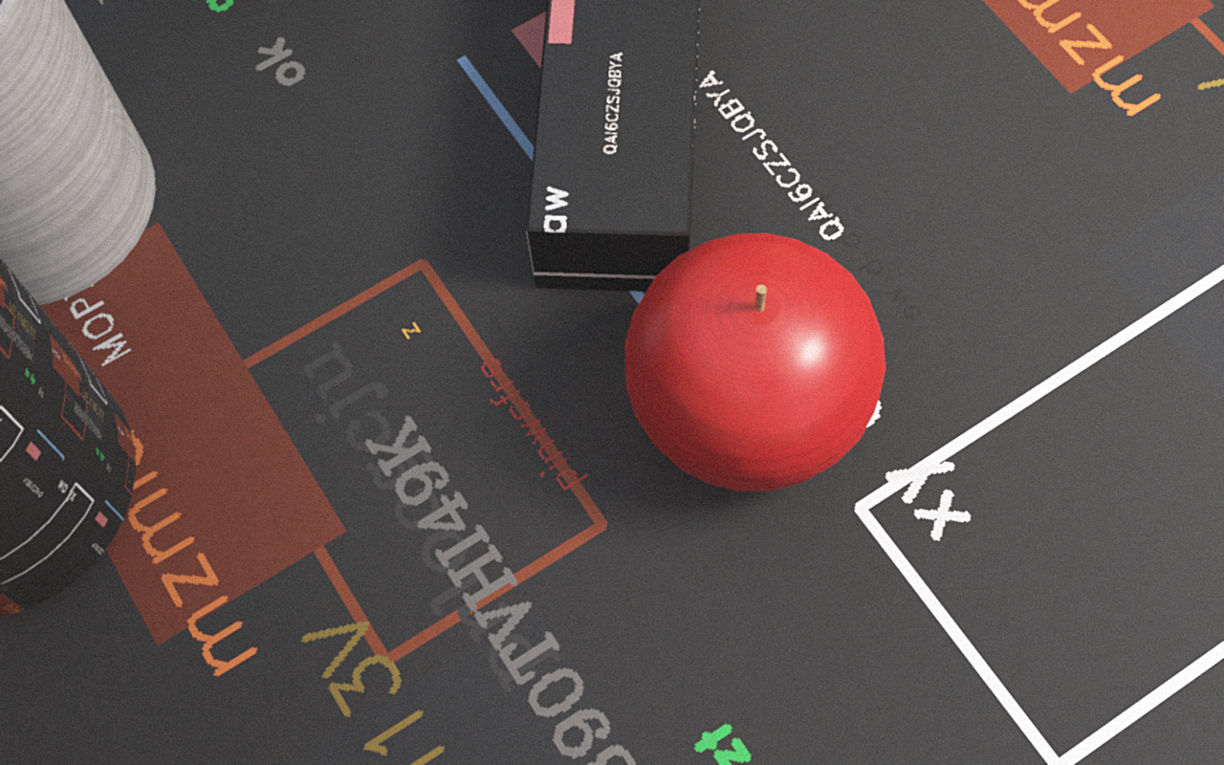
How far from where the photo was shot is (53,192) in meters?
0.444

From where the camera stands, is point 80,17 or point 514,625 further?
point 80,17

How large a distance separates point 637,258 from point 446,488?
8.7cm

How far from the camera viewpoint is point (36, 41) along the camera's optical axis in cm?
40.9

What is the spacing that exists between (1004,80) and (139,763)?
1.094 ft

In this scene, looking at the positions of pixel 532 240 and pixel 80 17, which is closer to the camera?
pixel 532 240

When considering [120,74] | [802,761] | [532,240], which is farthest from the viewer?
[120,74]

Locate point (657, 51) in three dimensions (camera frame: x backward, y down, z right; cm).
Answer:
(-47.0, -9.9, 1.4)

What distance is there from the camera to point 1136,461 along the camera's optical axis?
450 mm

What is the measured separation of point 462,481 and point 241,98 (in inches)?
6.13

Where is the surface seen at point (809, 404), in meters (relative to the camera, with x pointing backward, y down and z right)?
(-0.400, 0.005, 0.050)

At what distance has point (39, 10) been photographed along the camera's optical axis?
40.8 cm

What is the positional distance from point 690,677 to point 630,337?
0.094 m

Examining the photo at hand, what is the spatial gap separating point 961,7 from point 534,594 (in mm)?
242

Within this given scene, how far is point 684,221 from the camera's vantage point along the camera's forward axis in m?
0.446

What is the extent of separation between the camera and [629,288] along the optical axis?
0.476m

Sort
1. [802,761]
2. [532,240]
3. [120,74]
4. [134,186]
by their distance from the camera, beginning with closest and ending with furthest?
[802,761]
[532,240]
[134,186]
[120,74]

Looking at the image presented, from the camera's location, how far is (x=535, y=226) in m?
0.447

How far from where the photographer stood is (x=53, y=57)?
41.9 cm

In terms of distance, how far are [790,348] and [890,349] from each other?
7.9 centimetres

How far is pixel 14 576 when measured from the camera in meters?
0.417

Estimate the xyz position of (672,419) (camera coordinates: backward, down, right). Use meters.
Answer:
(-0.409, 0.010, 0.016)

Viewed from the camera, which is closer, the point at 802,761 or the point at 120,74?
the point at 802,761
